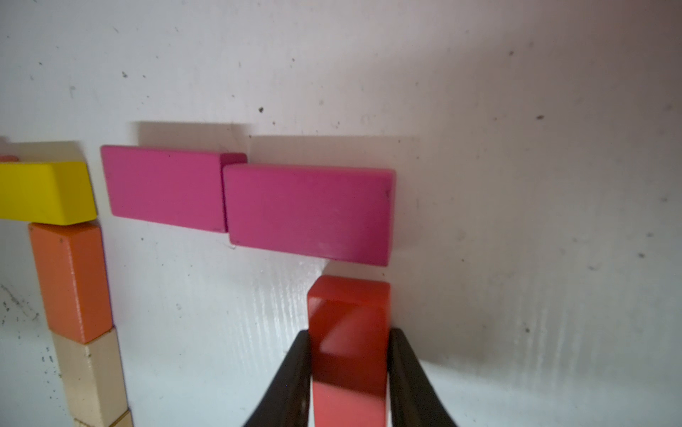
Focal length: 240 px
(1) Let me know the depth of the bar at column 308, row 211. Give it in centimetres. Format: JSON
Solution: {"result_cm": 8.3}
(2) What's the sideways correction so the jaws line up with the red block at column 348, row 314 (centimetres)? Format: JSON Use signs: + is right.
Solution: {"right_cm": 0.1}
(3) sideways and vertical correction to aim the gripper at the bar at column 308, row 211 (centimetres)? Format: JSON Positive means right and up.
Solution: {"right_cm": -1.3, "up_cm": 5.0}
